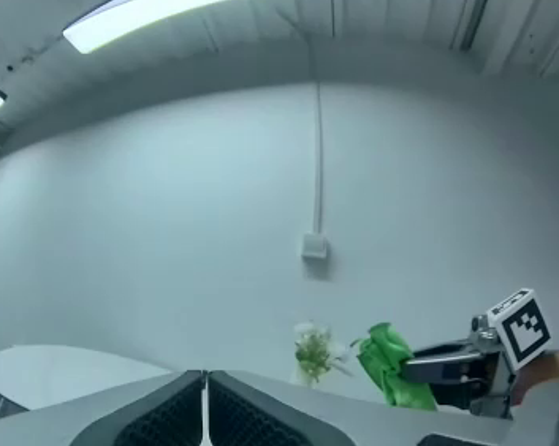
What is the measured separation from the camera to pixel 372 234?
0.916 metres

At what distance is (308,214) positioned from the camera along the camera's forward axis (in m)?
0.960

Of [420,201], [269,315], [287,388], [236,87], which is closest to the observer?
[287,388]

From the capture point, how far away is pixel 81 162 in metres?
1.214

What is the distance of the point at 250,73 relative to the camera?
4.087 feet

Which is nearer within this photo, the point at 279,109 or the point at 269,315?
the point at 269,315

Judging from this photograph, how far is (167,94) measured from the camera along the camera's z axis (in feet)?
4.220

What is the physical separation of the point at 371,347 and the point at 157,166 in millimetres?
1186

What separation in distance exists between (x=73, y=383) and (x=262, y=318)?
2.209ft

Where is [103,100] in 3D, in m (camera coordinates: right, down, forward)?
(-1.221, -0.985, 1.390)

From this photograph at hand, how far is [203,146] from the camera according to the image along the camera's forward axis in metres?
1.115

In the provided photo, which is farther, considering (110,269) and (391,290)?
(110,269)

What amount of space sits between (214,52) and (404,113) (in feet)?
3.718

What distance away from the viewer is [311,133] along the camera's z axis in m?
1.077

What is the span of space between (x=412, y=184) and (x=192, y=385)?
1.073 meters

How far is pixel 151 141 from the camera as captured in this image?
117.4 cm

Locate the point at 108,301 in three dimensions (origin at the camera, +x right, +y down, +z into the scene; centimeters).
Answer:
(-79.8, 37.0, 89.8)

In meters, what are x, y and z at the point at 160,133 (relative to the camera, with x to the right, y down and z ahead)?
(-0.619, -0.516, 1.183)

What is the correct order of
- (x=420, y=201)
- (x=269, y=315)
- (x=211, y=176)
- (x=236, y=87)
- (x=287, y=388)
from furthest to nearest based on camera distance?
(x=236, y=87) → (x=211, y=176) → (x=420, y=201) → (x=269, y=315) → (x=287, y=388)

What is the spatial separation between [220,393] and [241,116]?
4.047 ft

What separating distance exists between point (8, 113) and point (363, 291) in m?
3.376

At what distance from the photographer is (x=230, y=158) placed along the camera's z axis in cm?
107.5

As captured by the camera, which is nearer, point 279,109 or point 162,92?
point 279,109
